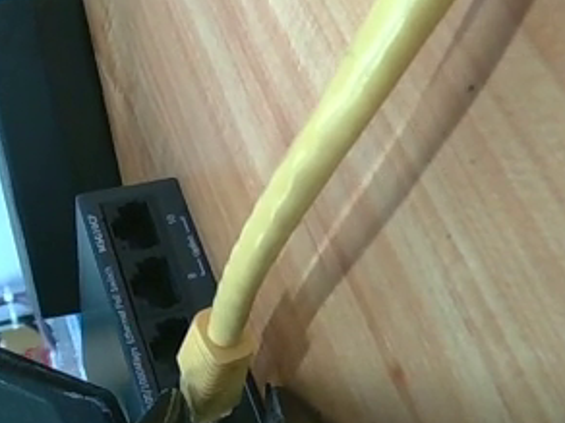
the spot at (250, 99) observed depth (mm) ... 131
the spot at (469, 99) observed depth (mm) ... 77
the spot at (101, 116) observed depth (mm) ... 250
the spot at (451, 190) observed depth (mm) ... 82
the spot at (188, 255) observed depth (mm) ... 172
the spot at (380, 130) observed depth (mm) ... 94
